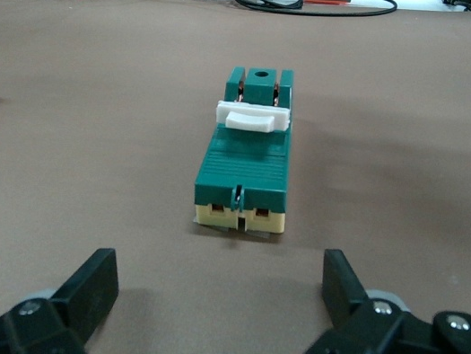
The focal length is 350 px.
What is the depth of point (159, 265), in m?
0.156
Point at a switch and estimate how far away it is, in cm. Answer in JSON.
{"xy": [243, 162], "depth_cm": 17.4}
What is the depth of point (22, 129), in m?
0.252
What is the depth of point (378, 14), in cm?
54.9
